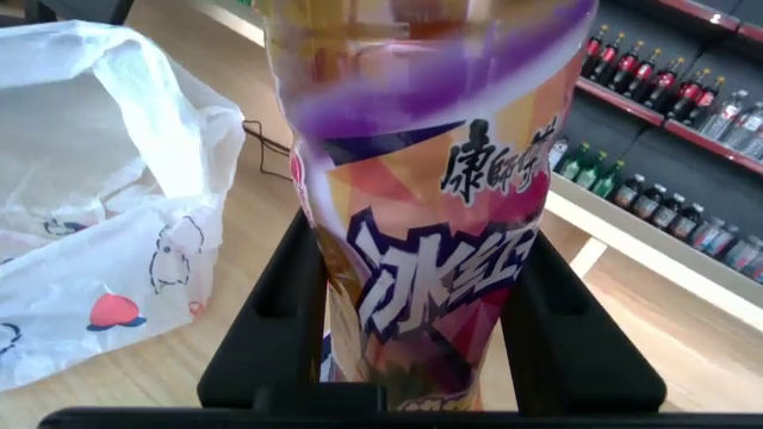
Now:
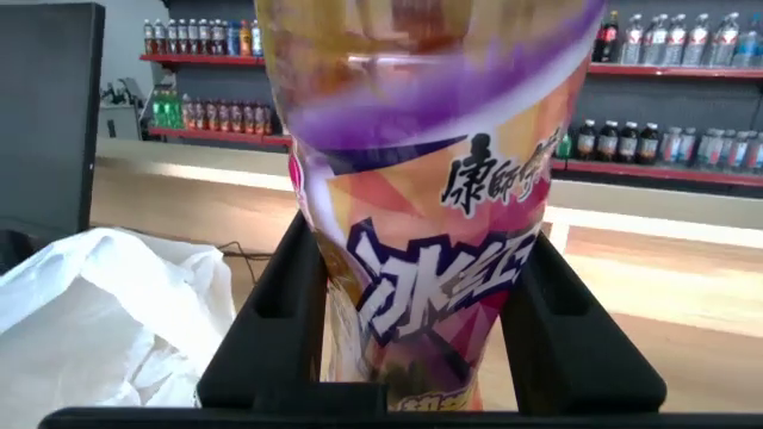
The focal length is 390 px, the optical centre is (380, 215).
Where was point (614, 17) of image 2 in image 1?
[718, 84]
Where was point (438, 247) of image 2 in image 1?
moved
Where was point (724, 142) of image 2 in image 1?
[758, 254]
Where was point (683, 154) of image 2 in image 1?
[713, 248]
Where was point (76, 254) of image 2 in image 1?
[97, 44]
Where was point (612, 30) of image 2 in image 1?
[709, 95]
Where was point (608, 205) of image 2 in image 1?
[658, 244]
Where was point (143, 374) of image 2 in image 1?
[117, 200]
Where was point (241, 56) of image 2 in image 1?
out of view
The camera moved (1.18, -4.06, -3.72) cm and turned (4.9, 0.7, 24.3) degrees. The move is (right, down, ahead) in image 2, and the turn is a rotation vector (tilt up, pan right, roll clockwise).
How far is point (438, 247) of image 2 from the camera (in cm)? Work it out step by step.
Match in image 1: it moved, so can't triangulate
Depth ≈ 7.3 cm
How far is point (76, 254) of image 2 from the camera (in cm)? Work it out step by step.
Match in image 1: (97, 44)
Lens distortion: small
Corrected for the turn = (97, 44) rotated by (-4.9, -0.7, -24.3) degrees = (57, 209)
Shift in y = 209 − 254 = -45 px
Pixels from centre = 209 − 215 = -6 px
Depth = (focal length × move down − pixels from centre × move ahead) / shift = (390 × (-4.06) − (-6) × (-3.72)) / (-45) = (-1583.4 − 22.32) / (-45) = -1605.72 / (-45) = 35.7 cm
